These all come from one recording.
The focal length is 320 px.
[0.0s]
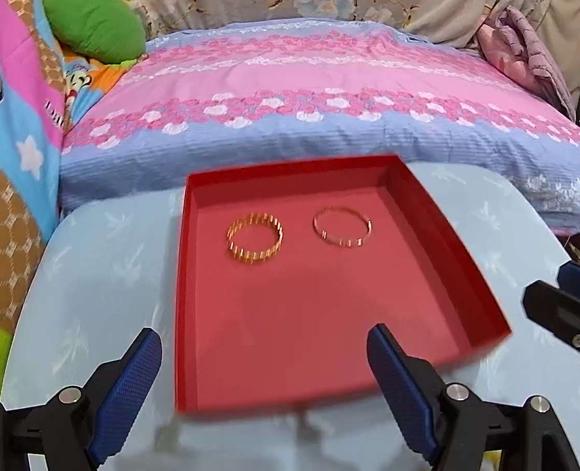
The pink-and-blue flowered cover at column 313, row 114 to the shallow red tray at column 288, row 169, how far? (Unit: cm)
roughly 16.2 centimeters
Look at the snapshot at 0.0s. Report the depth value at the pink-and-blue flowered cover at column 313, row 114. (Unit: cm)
roughly 45.3 centimeters
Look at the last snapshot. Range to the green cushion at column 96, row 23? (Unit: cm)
roughly 55.8 centimeters
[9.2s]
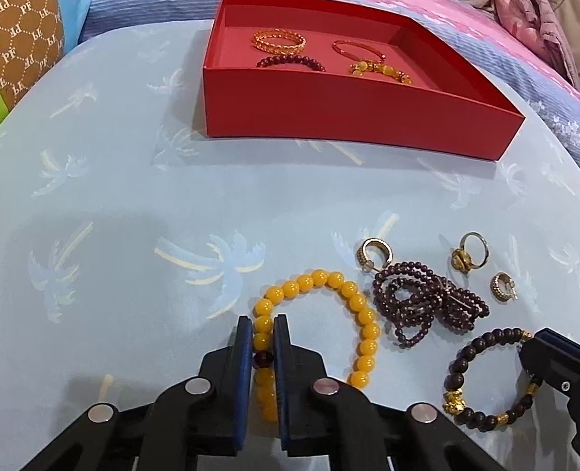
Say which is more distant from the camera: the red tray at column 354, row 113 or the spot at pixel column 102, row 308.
the red tray at column 354, row 113
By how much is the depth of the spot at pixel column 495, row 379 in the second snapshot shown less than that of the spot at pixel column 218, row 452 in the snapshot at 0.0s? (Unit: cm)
5.6 centimeters
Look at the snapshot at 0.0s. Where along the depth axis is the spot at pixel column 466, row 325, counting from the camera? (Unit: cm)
roughly 24.4 centimeters
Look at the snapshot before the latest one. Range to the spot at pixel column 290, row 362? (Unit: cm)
roughly 23.0 centimeters
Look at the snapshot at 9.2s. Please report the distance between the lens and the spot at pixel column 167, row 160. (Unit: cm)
roughly 17.6 centimeters
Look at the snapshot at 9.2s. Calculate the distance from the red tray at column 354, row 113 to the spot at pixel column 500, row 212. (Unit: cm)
roughly 12.7 centimeters
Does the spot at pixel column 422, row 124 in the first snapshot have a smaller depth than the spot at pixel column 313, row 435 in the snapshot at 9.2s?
no
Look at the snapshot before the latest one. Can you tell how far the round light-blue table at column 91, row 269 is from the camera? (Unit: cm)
roughly 29.0 centimeters
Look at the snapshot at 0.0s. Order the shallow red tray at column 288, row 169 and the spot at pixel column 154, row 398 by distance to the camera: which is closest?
the spot at pixel column 154, row 398
